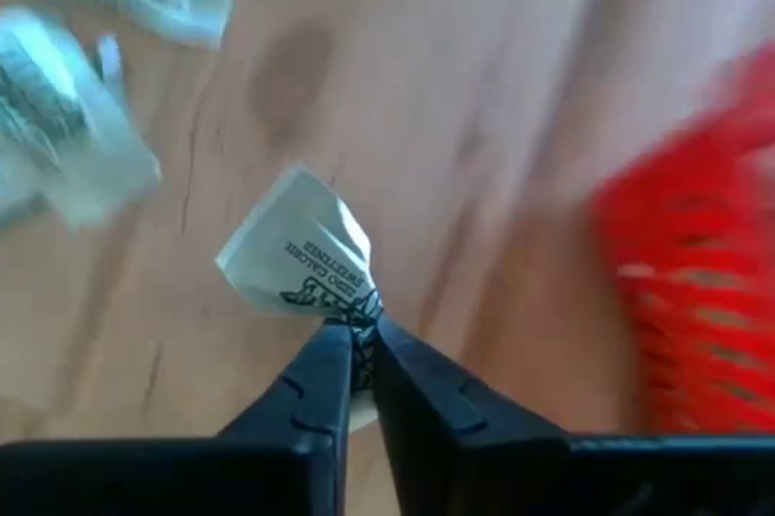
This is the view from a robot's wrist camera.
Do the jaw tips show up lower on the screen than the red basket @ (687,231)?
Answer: yes
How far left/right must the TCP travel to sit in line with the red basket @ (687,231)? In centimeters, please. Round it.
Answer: 7 cm right
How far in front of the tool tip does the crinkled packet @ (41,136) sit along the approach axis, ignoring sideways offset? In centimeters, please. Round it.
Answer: 2 cm
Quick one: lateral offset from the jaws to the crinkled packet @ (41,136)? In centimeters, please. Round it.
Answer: 8 cm left
